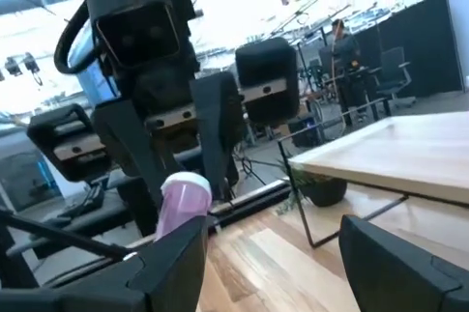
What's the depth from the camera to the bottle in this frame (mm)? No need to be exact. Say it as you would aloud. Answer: One hundred fifty-six millimetres
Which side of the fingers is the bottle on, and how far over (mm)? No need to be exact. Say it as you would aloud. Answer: Left forty-two millimetres
